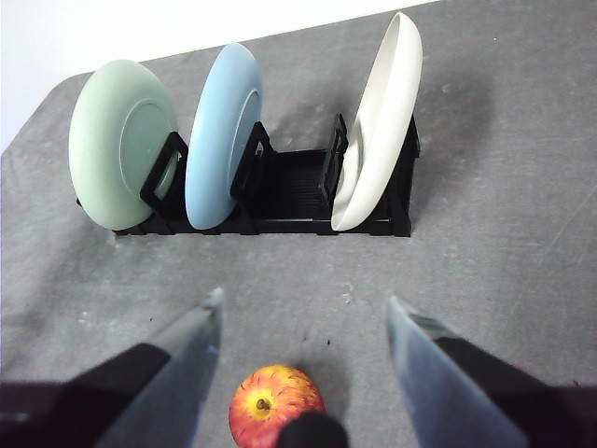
Could you estimate how far the green plate is from the camera? A rough figure will do. Answer: 432 millimetres
Work out how far the apple is from the camera's viewpoint. A rough figure will do. Answer: 313 millimetres
How much does the green plate measure along its longest side? A rough figure will do. Answer: 179 millimetres
